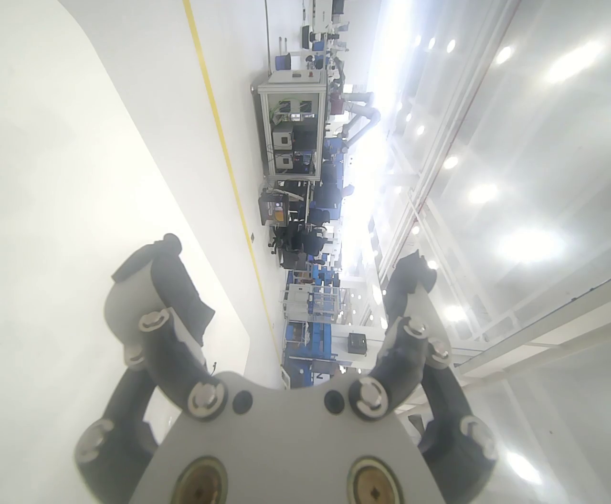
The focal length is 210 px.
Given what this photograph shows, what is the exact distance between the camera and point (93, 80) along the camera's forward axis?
0.939ft

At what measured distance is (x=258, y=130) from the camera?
2.890 metres

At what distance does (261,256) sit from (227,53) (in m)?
2.468

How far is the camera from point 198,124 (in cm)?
153.6

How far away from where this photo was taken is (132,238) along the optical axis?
34.1 centimetres

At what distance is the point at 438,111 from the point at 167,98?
6.202 meters

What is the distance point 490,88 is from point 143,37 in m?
5.570

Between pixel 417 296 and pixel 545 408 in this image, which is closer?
pixel 417 296

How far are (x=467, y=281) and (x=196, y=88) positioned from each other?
5412mm

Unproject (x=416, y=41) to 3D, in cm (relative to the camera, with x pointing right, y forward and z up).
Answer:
(304.0, 529.8, 518.9)

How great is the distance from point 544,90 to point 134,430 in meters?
5.208

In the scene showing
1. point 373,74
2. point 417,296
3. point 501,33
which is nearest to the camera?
point 417,296

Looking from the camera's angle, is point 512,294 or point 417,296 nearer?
point 417,296

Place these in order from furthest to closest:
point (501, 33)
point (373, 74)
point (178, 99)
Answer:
point (373, 74) > point (501, 33) > point (178, 99)

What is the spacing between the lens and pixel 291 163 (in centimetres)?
325.8

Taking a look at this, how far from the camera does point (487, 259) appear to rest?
3.915 meters

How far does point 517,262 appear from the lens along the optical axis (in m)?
3.339

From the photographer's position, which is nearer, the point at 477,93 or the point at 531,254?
the point at 531,254

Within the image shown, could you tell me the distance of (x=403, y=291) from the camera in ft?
0.332

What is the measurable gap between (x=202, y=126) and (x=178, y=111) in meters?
0.270

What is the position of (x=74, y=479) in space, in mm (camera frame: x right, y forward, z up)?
(-259, 251, -271)

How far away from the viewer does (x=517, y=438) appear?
132.72 inches

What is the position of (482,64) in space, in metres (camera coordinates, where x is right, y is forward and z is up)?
(3.522, 3.976, 3.467)
